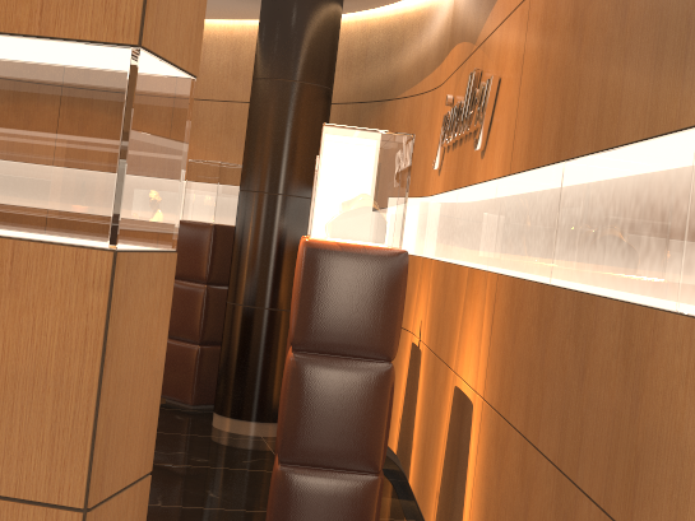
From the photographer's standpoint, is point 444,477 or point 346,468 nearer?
point 346,468

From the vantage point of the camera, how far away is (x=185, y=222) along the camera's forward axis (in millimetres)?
9206

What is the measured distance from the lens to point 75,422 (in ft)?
7.31

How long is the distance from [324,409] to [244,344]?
3469 millimetres

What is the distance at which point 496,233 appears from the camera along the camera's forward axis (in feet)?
15.6

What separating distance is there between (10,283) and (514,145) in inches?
107

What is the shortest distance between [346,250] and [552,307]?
4.74ft

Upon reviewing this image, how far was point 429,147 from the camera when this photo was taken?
7691 mm

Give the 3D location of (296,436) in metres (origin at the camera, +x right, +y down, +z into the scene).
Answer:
(-0.22, 0.75, 4.85)

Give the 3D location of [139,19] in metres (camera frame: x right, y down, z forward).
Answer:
(-0.41, -0.47, 2.21)

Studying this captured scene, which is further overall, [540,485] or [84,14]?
[540,485]

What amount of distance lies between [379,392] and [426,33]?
3925 millimetres

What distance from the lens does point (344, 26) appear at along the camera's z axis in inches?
365

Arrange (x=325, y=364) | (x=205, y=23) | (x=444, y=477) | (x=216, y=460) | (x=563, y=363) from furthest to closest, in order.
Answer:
(x=205, y=23) > (x=216, y=460) > (x=444, y=477) > (x=325, y=364) > (x=563, y=363)

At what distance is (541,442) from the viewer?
351 cm

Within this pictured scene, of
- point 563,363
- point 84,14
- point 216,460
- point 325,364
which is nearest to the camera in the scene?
point 84,14

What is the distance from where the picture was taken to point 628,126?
9.66 ft

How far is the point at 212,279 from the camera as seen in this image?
9036 millimetres

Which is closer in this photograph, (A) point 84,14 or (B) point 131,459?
(A) point 84,14

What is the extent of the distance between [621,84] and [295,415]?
2.34 meters

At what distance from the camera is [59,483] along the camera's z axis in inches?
88.0

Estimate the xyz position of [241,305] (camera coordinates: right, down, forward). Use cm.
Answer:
(-77, 33, 829)

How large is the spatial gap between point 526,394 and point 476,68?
2340 millimetres
